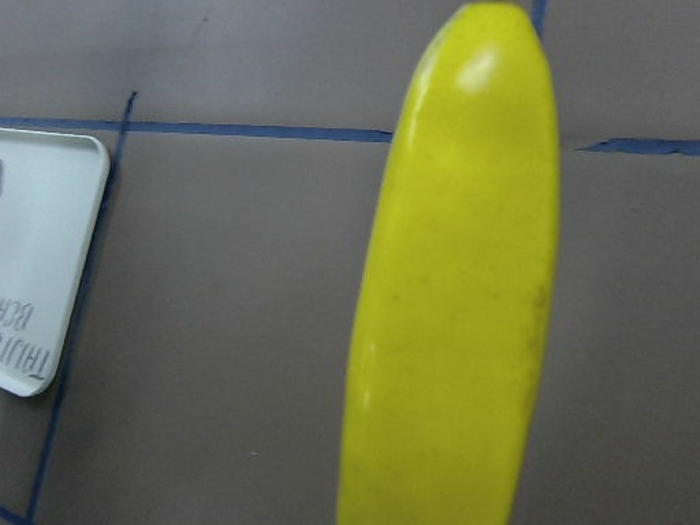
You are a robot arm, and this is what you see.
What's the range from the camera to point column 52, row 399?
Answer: About 61.5 cm
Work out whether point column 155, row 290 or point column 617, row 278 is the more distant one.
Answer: Point column 155, row 290
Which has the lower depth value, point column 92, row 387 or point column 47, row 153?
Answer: Point column 92, row 387
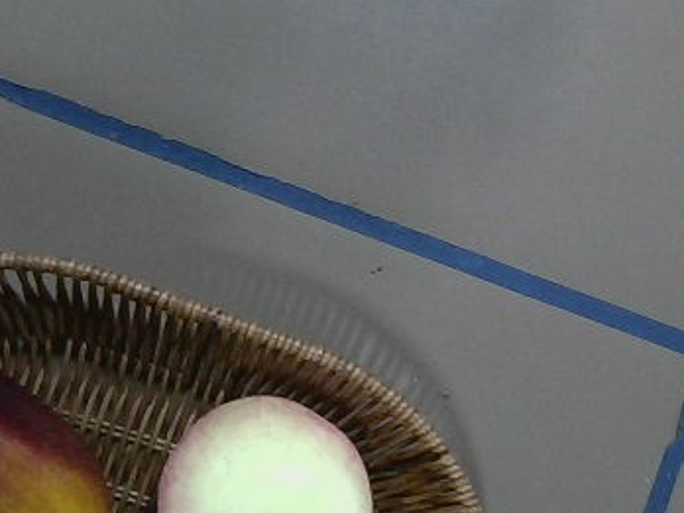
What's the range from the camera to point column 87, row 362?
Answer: About 38.3 cm
